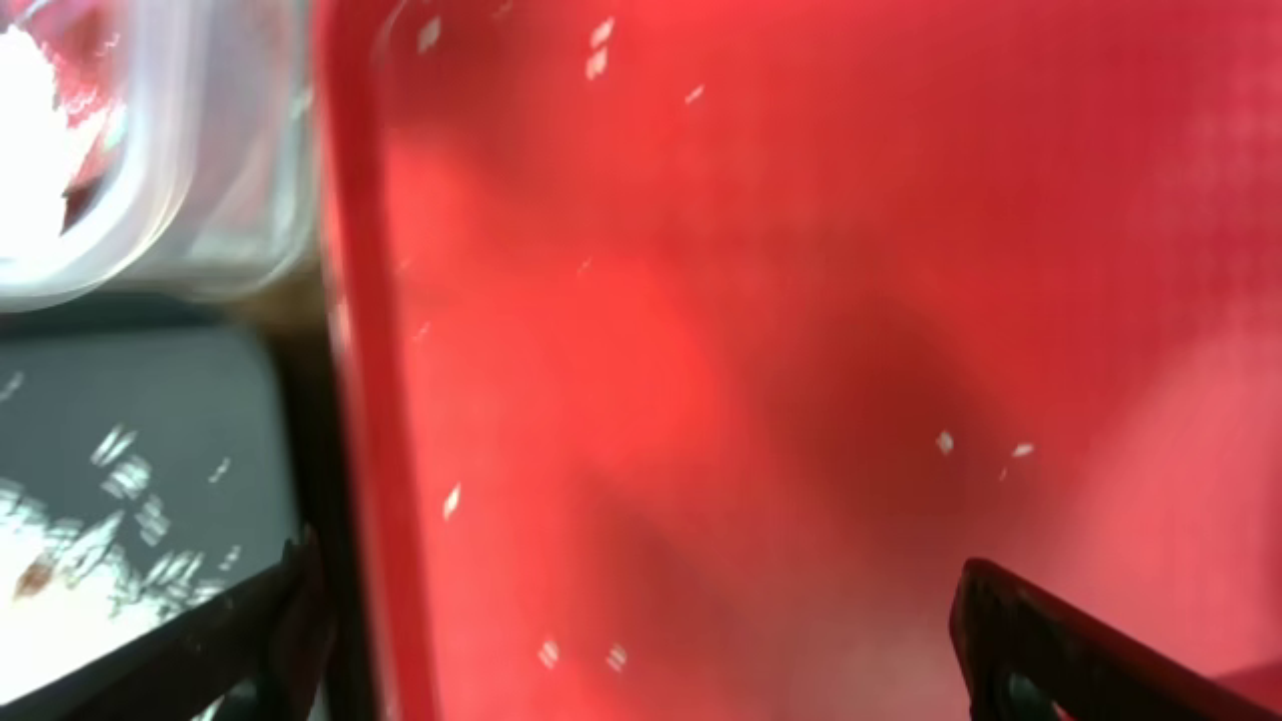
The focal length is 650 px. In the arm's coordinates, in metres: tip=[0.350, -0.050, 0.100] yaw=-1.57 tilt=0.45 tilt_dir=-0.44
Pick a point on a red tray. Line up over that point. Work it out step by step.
Red tray: pixel (768, 249)
Where the gripper would land: (567, 453)
Offset right in the picture ≈ 0.066 m
Offset up in the picture ≈ 0.065 m
Picture right, in the arm's axes = (cos(yaw), sin(yaw)) = (cos(-1.57), sin(-1.57)) = (0.001, -1.000)
Picture up, in the arm's axes = (-sin(yaw), cos(yaw)) = (1.000, 0.001)
Move = offset right * picture right + offset up * picture up = 0.066 * (0.001, -1.000) + 0.065 * (1.000, 0.001) = (0.065, -0.066) m
New position = tip + move = (0.350, -0.050) + (0.065, -0.066) = (0.415, -0.116) m
Distance to move = sqrt(0.065^2 + (-0.066)^2) = 0.093 m
Lined up before moving (within 0.02 m)? 0.093 >= 0.02, so no
